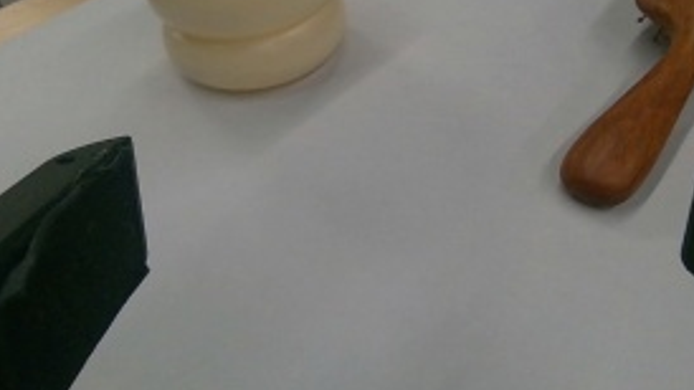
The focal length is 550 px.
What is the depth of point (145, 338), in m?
0.197
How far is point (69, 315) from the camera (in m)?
0.069
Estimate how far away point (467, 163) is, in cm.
24.6
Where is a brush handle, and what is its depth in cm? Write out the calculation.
Location: (609, 160)
Edge pixels: (615, 104), (660, 149)
Size in the image = sqrt((660 - 615)^2 + (149 - 104)^2) = 64 px
Physical size ≈ 2.6 cm
Depth = focal length * physical size / size in the image = 550 * 2.6 / 64 = 22.3 cm
